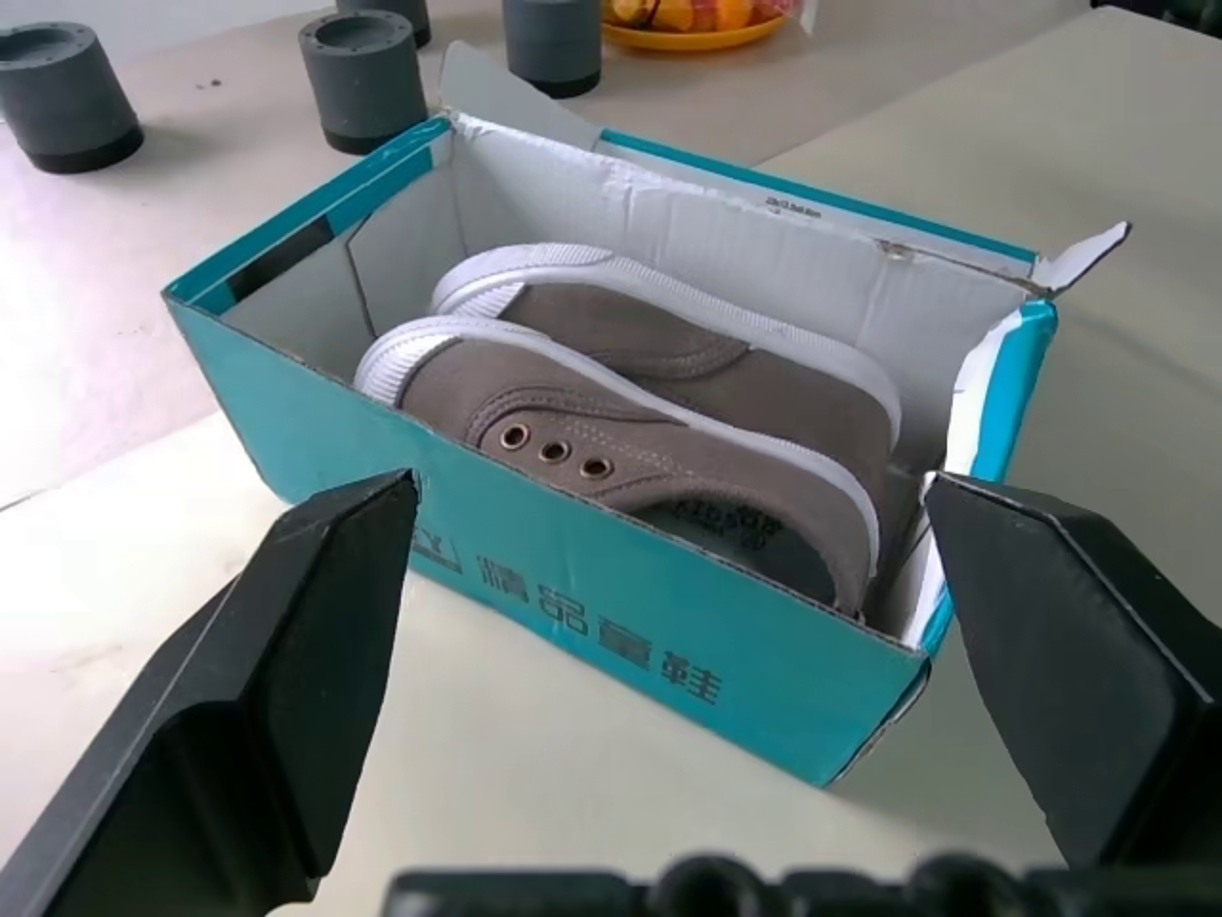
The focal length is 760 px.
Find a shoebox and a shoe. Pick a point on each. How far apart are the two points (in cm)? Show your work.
Shoebox: at (799, 682), depth ≈ 16.6 cm
Shoe: at (760, 501), depth ≈ 18.8 cm
Gap across the image ≈ 3.9 cm
Depth gap = 18.8 - 16.6 = 2.2 cm
Straight-line distance = √(gap across the image² + depth gap²) = √(3.9² + 2.2²) = 4.5 cm
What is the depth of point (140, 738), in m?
0.06
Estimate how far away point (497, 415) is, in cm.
20.6
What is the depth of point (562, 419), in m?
0.20
